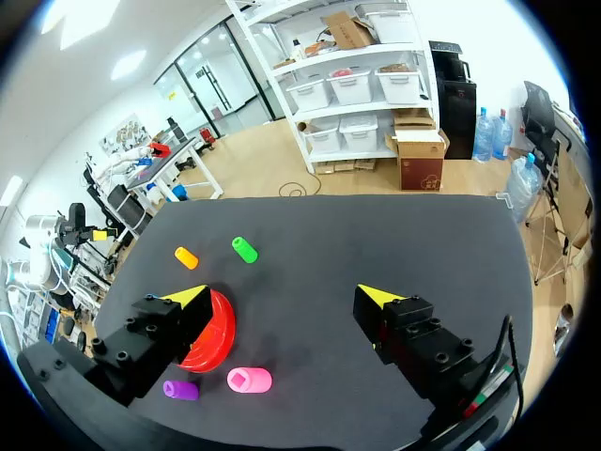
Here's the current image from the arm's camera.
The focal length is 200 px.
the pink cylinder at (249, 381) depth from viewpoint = 173 mm.
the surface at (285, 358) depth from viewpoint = 231 mm.
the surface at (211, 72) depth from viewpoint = 3149 mm.
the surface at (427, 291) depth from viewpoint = 215 mm.
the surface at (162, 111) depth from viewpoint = 3832 mm.
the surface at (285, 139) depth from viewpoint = 2603 mm.
